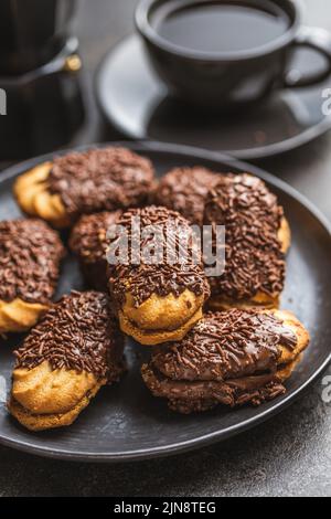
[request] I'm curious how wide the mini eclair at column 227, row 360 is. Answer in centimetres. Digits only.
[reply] 3.7
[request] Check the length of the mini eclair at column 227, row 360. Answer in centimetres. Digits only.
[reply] 6.5
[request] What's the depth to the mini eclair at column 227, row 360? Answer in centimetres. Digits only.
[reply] 45.9
